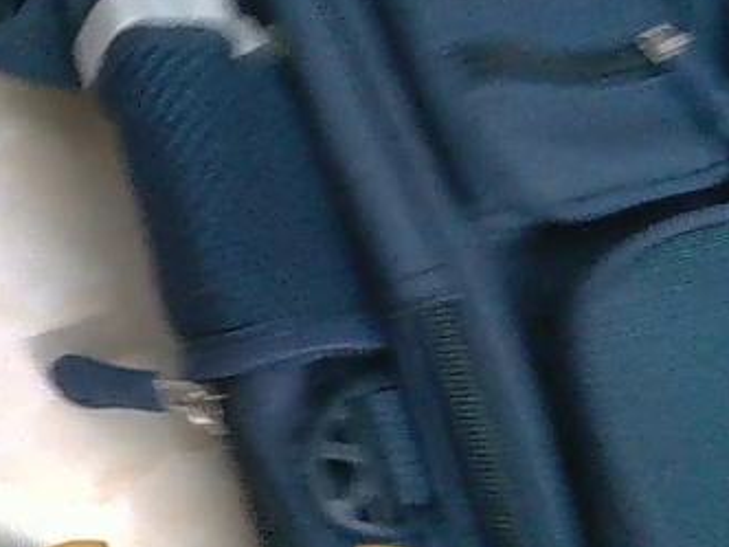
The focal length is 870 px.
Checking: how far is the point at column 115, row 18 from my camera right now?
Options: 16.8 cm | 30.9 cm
16.8 cm
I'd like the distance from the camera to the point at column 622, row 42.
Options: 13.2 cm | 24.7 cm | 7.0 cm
24.7 cm
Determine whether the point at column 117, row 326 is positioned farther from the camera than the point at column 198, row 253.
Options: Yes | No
Yes
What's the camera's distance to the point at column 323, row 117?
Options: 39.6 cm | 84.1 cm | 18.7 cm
18.7 cm
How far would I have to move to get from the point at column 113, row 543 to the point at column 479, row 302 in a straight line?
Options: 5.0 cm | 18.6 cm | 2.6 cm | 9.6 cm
9.6 cm
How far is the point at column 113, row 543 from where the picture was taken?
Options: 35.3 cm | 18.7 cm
18.7 cm
